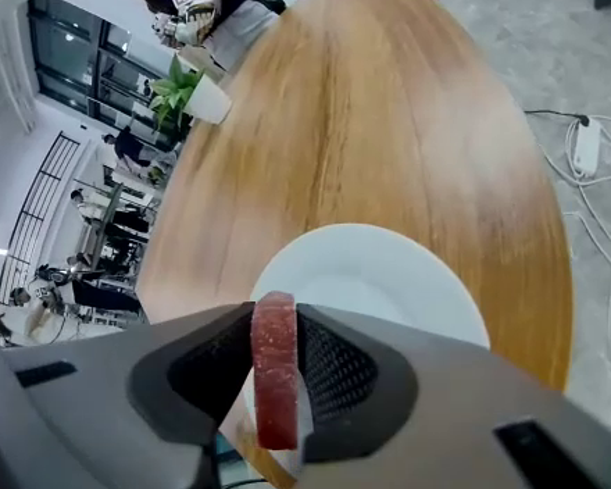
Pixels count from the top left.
Operator: What distance is the spot at <232, 174> from the camera at (cm)?
Robot: about 28.9 cm
Operator: What's the distance to the spot at <468, 210> from the camera position (cm)?
Robot: about 9.2 cm
Operator: What's nearer the camera in this picture, the spot at <239, 210> or the spot at <331, 263>?
Robot: the spot at <331, 263>
Operator: Where along the depth axis is the spot at <358, 214>, counting from the camera (cm)?
Robot: about 13.5 cm
Operator: What's the distance to the spot at <354, 371> from the camera position (cm)?
Robot: about 7.3 cm
Operator: Straight-line distance, the spot at <354, 371> to the spot at <358, 214> (cm)?
Robot: about 9.1 cm
Operator: Give me the range from the camera to the spot at <382, 373>. Answer in cm.
Robot: about 6.1 cm
Operator: If you stretched a string from the spot at <468, 210> straight to the spot at <382, 373>, how long would it be (cm)?
Robot: about 8.4 cm
